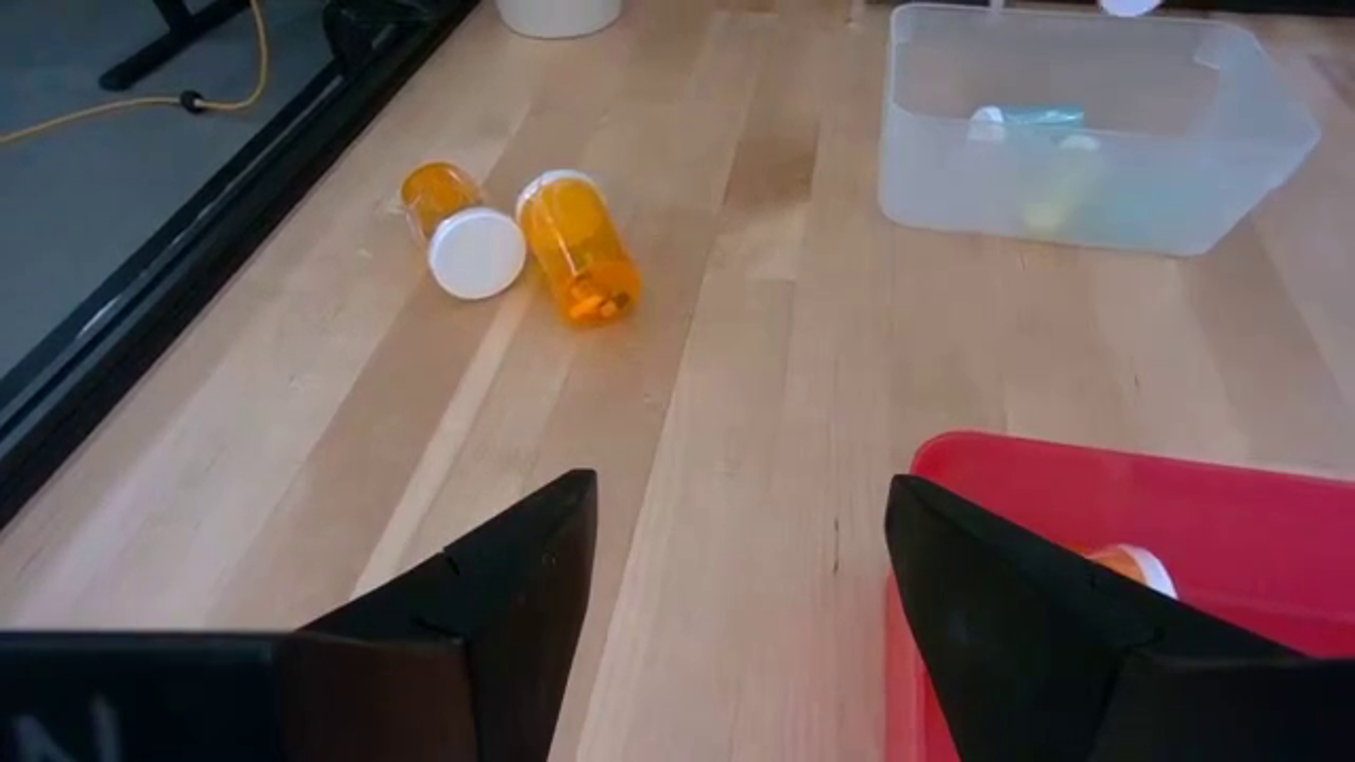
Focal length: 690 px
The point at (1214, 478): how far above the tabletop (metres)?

0.063

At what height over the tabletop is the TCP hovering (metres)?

0.138

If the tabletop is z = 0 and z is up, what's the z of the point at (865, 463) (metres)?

0.000

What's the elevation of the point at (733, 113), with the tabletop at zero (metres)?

0.000

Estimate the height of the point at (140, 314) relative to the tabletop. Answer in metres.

0.017

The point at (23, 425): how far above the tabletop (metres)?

0.017

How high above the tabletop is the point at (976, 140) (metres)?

0.058

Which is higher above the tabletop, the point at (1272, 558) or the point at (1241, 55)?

point at (1241, 55)

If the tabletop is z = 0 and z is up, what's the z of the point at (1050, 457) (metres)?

0.063

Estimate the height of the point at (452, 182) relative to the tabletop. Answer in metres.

0.040

